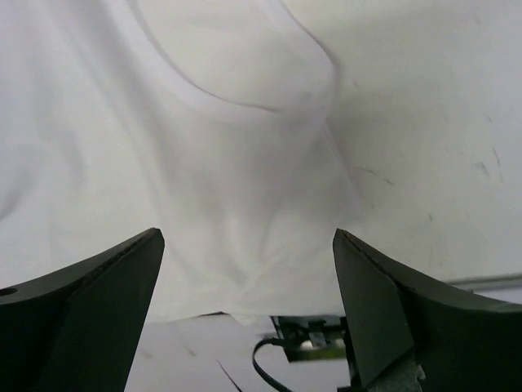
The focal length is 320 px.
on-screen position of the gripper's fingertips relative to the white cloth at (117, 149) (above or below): Below.
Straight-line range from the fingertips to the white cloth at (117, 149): 6.4 in.
